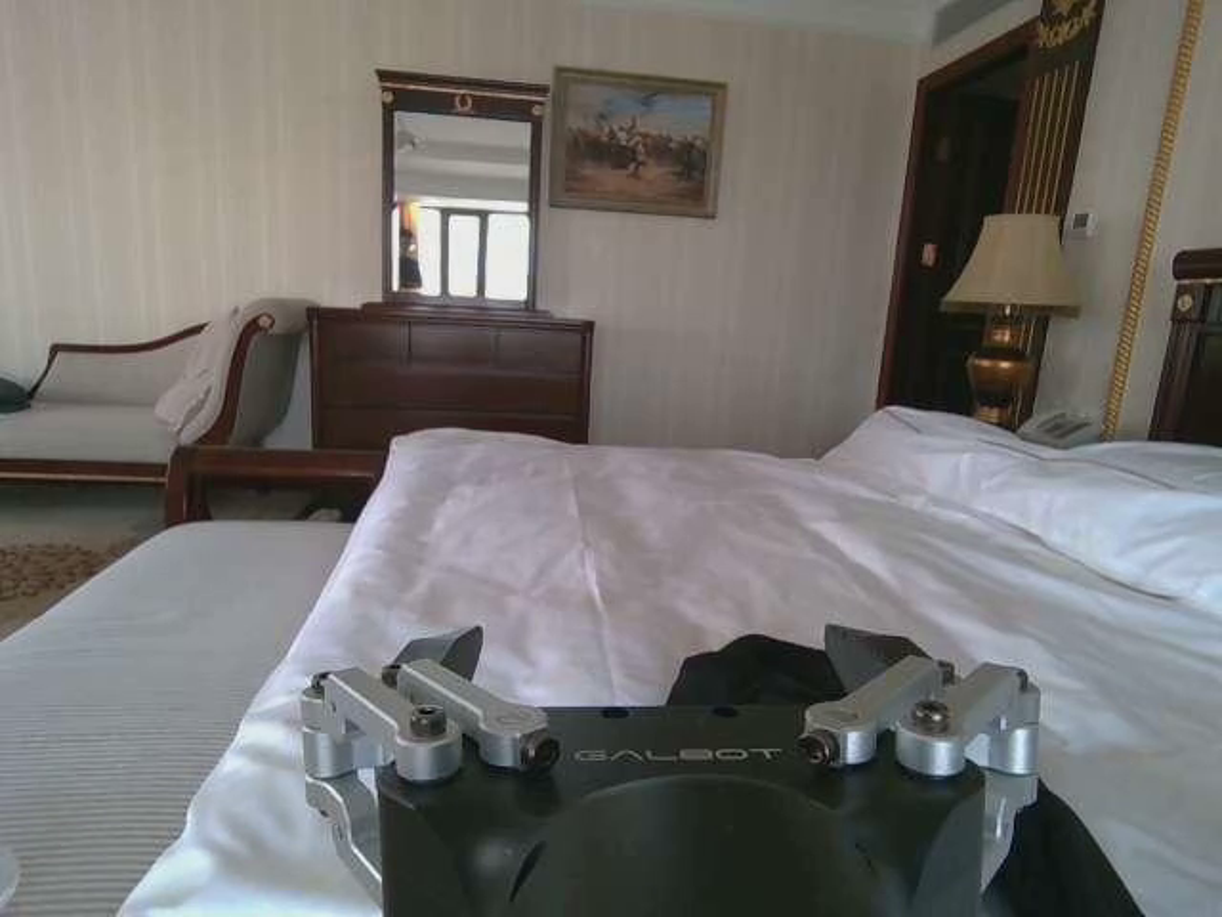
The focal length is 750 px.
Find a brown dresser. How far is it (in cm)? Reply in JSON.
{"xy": [396, 367], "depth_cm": 307.2}
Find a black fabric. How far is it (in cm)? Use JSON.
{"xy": [1058, 874], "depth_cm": 43.1}
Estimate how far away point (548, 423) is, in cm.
322.1
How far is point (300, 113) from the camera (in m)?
3.25
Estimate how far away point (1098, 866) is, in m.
0.43
